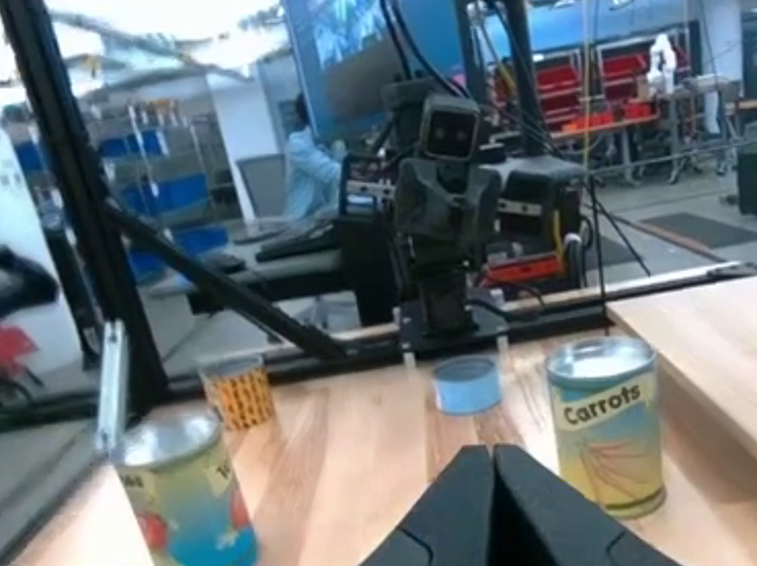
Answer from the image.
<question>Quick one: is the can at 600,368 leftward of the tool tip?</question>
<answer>No</answer>
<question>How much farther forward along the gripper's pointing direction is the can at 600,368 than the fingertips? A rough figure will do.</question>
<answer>Only counting the approach direction, the can at 600,368 is forward of the fingertip plane by 10 inches.</answer>
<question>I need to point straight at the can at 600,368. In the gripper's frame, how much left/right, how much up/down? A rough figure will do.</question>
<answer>In the gripper frame, pointing the fingers straight at the can at 600,368 calls for a shift of 4 inches to the right and 3 inches down.</answer>
